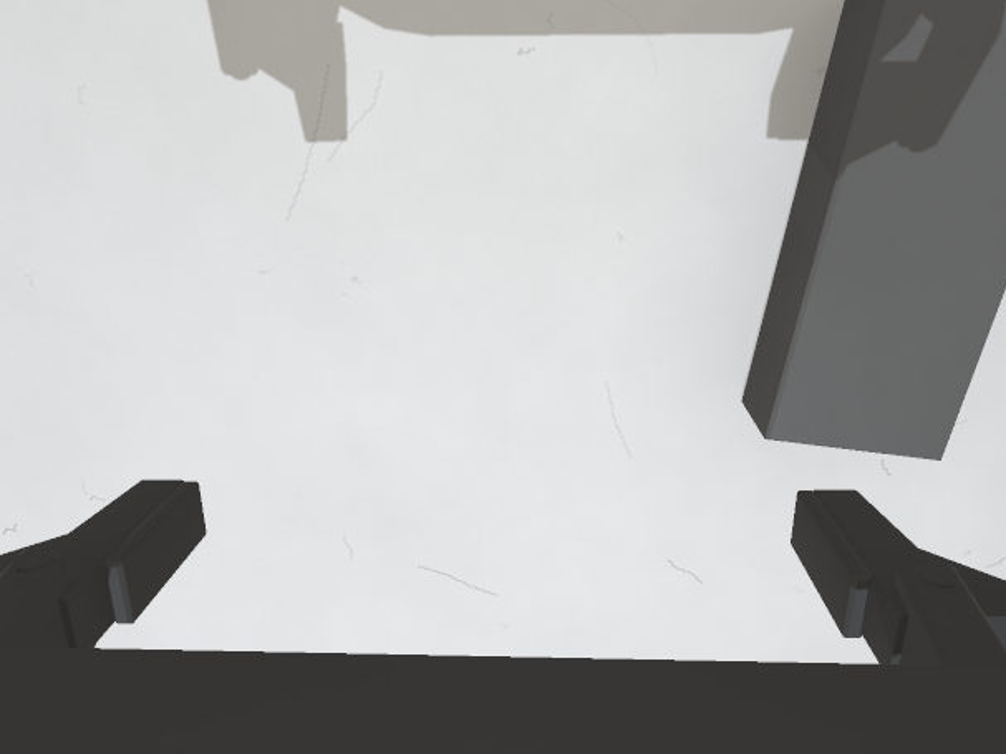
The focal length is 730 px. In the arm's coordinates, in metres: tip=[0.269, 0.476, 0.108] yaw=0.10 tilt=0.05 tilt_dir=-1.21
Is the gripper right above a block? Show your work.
Block: pixel (907, 216)
Spot straight below the gripper: (514, 329)
Gap right in the image ≈ 0.087 m
Gap up in the image ≈ 0.035 m
Image right, in the arm's axes = (cos(yaw), sin(yaw)) = (cos(0.10), sin(0.10)) = (0.995, 0.100)
Image up, in the arm's axes = (-sin(yaw), cos(yaw)) = (-0.100, 0.995)
Move = gap right * image right + gap up * image up = 0.087 * (0.995, 0.100) + 0.035 * (-0.100, 0.995) = (0.083, 0.044) m
New position = tip + move = (0.269, 0.476) + (0.083, 0.044) = (0.352, 0.520) m
Distance to move = sqrt(0.083^2 + 0.044^2) = 0.094 m
Lined up (within 0.02 m)? 0.094 >= 0.02, so no
